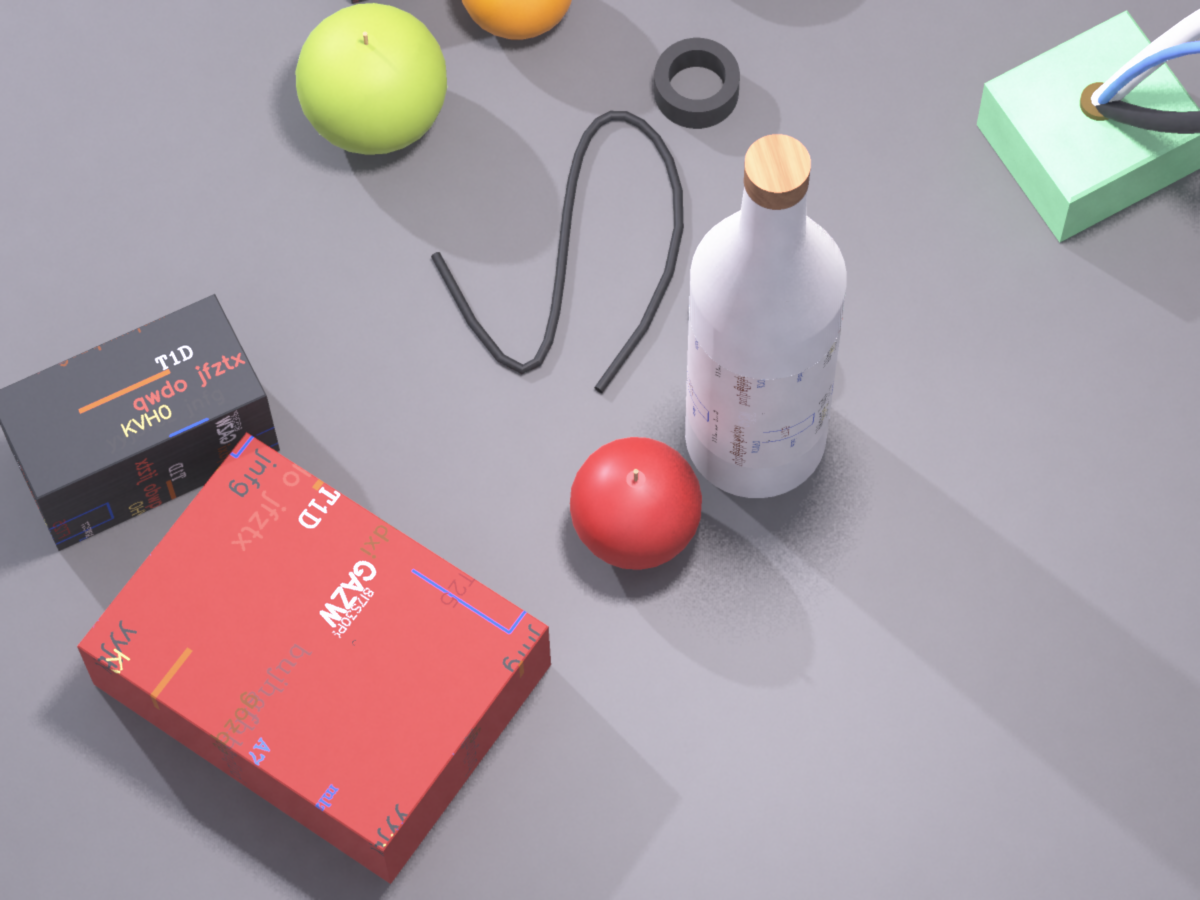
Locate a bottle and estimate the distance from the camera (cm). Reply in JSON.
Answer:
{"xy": [764, 332], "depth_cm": 159.6}

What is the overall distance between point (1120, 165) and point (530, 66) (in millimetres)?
337

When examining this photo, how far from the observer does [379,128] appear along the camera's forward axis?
180.6 centimetres

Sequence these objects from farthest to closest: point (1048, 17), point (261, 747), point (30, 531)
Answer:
point (1048, 17), point (30, 531), point (261, 747)

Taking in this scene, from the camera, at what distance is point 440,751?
5.435ft

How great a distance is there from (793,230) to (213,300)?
353 millimetres

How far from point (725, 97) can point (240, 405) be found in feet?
1.098

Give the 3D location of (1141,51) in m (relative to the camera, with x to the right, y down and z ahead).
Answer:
(0.286, -0.211, 1.762)

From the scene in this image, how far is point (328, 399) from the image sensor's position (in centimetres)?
179.9

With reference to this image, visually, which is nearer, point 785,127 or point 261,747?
point 261,747

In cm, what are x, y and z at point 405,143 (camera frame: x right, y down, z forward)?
(-10.7, -16.8, 182.7)

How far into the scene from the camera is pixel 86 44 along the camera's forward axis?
1.889 meters

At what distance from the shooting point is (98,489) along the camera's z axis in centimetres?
172.3

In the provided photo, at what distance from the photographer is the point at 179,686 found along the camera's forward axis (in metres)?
1.672

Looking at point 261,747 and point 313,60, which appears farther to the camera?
point 313,60

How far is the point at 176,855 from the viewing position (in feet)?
5.567

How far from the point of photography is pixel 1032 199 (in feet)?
6.026

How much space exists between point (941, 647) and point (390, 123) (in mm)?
410
